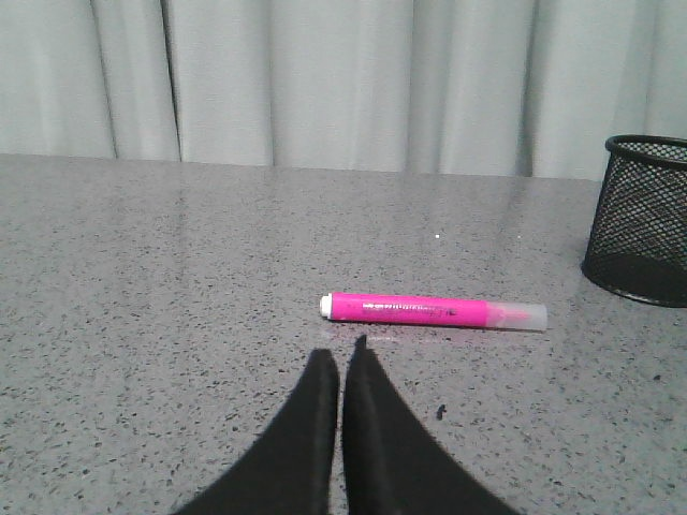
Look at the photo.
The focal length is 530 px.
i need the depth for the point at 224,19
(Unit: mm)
557
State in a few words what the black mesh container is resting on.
the speckled gray surface
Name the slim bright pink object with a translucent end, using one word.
marker
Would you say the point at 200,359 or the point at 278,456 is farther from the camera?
point at 200,359
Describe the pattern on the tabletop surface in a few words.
gray with fine dark speckles
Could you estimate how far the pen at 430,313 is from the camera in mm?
309
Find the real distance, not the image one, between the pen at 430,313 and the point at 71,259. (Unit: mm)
251
